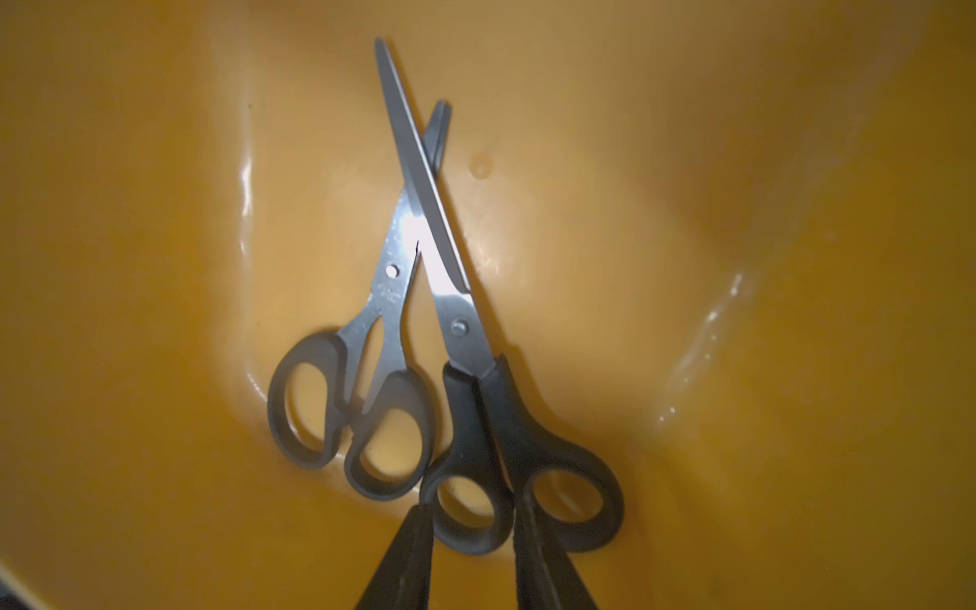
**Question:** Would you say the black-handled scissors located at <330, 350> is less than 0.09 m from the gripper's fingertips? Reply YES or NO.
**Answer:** YES

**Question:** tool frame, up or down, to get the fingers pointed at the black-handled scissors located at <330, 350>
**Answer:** up

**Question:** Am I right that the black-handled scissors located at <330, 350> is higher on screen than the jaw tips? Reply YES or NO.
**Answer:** YES

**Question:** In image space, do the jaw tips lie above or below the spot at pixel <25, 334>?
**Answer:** below

